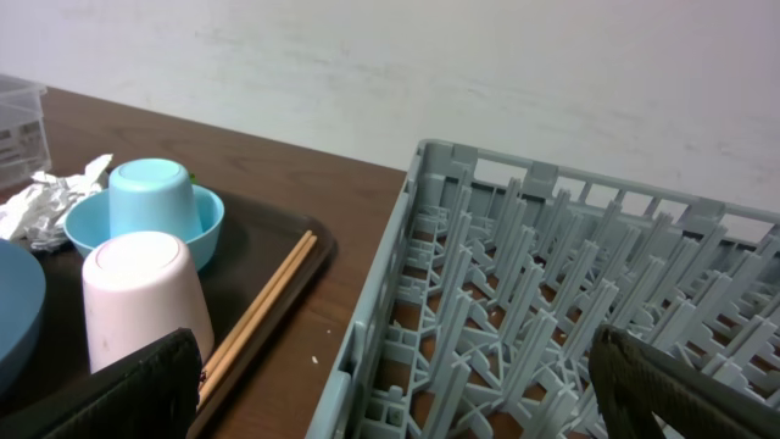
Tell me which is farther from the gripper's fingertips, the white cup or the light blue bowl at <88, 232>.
The light blue bowl.
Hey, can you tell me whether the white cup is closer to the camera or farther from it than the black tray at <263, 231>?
Closer.
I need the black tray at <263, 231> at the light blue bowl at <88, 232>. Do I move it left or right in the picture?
Left.
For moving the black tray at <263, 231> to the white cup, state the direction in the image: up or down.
Down.
